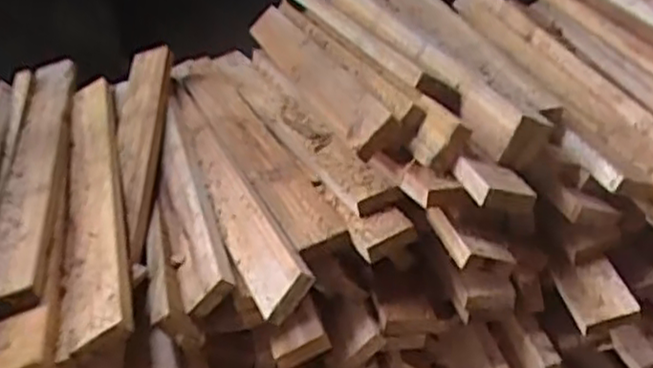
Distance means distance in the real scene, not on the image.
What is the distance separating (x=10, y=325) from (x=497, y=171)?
17.70 inches

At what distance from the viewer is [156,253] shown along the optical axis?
2.430 ft

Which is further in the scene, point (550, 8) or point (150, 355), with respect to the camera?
point (550, 8)

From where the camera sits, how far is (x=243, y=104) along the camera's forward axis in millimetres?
964

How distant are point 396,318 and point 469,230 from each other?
0.11 metres

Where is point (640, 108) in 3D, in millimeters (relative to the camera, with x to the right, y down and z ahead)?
(339, -82, 774)

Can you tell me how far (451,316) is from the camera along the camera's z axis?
746 millimetres

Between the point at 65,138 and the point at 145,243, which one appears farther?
the point at 65,138

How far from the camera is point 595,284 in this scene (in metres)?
0.68

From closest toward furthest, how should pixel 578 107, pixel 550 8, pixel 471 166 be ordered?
pixel 471 166
pixel 578 107
pixel 550 8

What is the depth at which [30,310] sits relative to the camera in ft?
2.07

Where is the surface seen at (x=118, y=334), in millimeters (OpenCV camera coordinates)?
(-179, 129, 615)

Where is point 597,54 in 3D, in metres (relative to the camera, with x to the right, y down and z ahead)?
(0.353, -0.168, 0.936)

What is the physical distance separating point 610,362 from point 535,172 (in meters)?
0.23

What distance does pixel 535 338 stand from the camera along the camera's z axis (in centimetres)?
70.2

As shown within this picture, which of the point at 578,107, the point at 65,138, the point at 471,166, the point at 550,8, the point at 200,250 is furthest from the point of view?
the point at 550,8

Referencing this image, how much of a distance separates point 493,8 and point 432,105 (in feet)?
1.26

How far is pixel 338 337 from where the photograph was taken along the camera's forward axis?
731 millimetres

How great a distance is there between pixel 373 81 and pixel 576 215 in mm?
259

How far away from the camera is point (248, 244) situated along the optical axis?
0.70 m

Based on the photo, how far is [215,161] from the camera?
0.85 meters

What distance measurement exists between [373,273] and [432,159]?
0.14 m

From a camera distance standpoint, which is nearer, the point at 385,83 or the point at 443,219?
the point at 443,219
